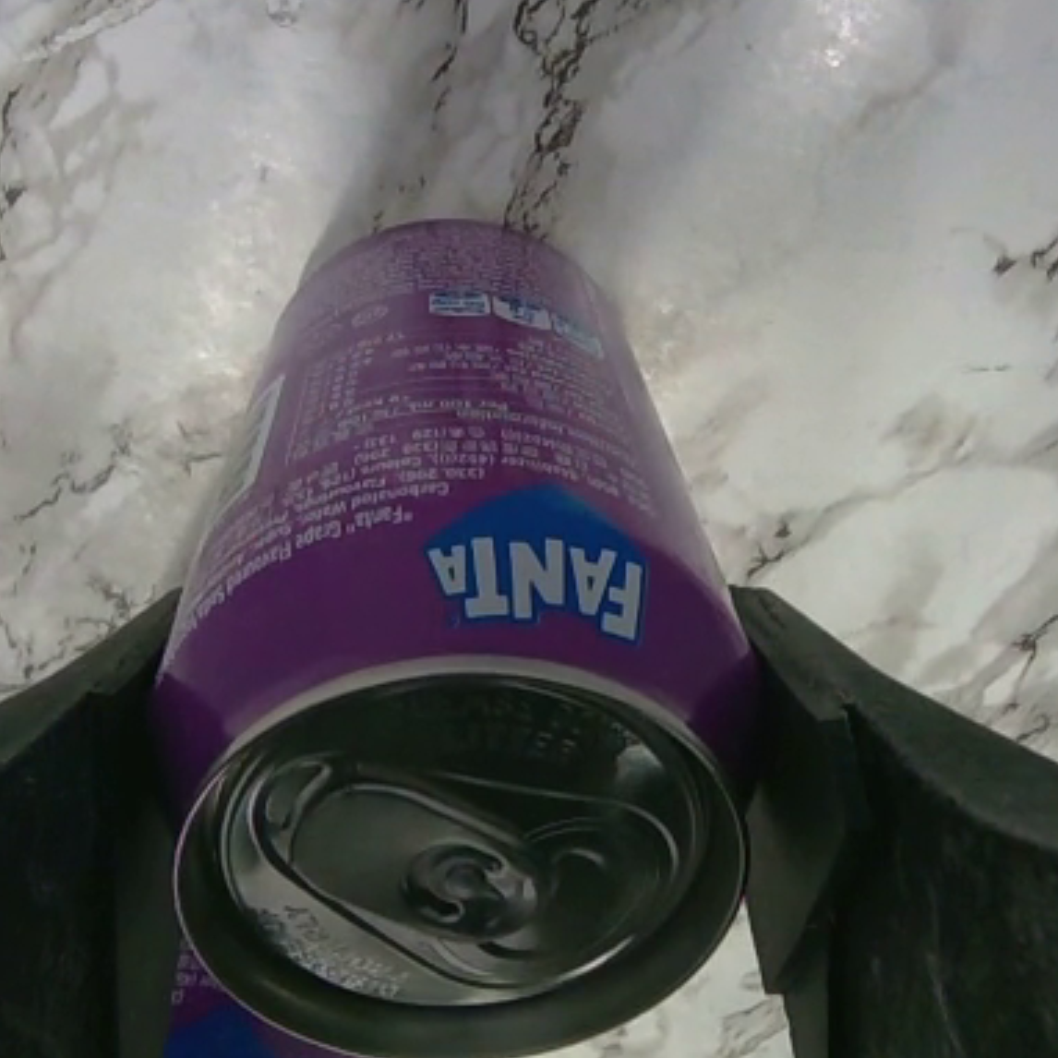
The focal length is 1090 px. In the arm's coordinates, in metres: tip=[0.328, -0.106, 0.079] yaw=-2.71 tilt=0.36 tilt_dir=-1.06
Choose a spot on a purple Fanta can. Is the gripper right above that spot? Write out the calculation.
Purple Fanta can: at (458, 682)
Where the gripper would land: (473, 606)
Gap right in the image: about 0.002 m
Gap up in the image: about 0.026 m (as if seen from straight overhead; perspective puts the point's pixel below the landing spot)
Image right, in the arm's axes = (cos(yaw), sin(yaw)) = (cos(-2.71), sin(-2.71)) = (-0.908, -0.418)
Image up, in the arm's axes = (-sin(yaw), cos(yaw)) = (0.418, -0.908)
Move = gap right * image right + gap up * image up = 0.002 * (-0.908, -0.418) + 0.026 * (0.418, -0.908) = (0.009, -0.024) m
New position = tip + move = (0.328, -0.106) + (0.009, -0.024) = (0.337, -0.130) m
Length of the move = sqrt(0.009^2 + (-0.024)^2) = 0.026 m
Lined up (within 0.02 m)? 0.026 >= 0.02, so no
